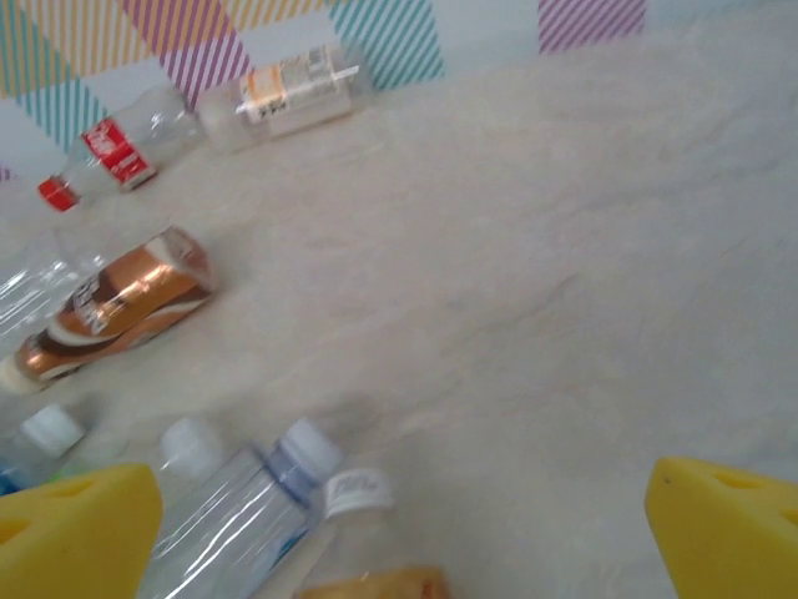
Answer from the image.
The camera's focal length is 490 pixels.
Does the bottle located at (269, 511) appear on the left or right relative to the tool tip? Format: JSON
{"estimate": "left"}

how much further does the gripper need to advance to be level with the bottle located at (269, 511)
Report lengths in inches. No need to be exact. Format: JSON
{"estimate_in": 4}

